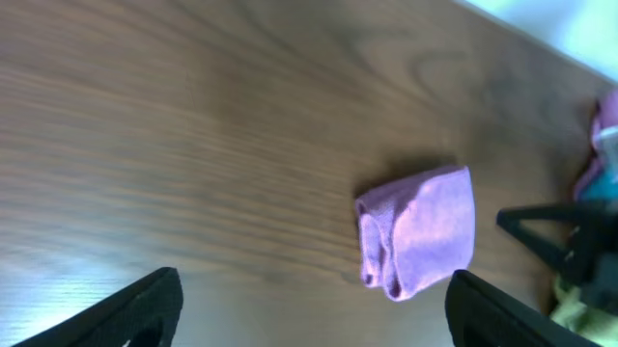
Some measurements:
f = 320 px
the cloth @ (415, 212) along-axis offset from the gripper tips (cm) ... 18
the cloth @ (415, 212) horizontal side vs hand ... right
